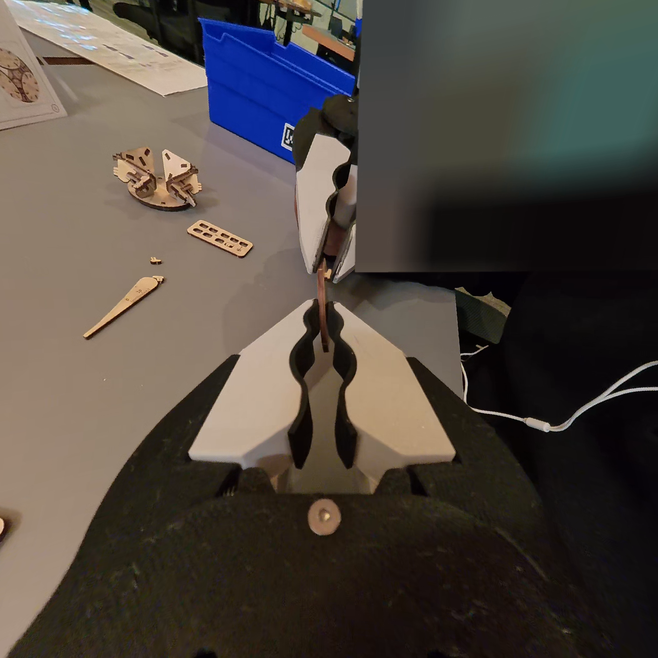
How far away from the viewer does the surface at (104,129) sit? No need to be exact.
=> 0.30 m
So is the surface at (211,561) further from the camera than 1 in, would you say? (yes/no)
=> yes
